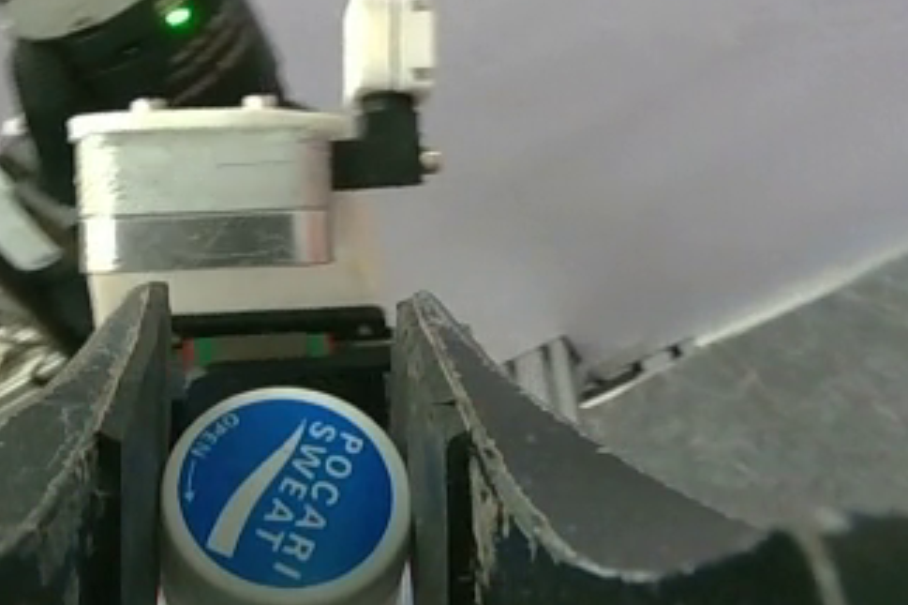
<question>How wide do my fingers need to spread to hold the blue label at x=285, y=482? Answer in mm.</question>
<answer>25 millimetres</answer>
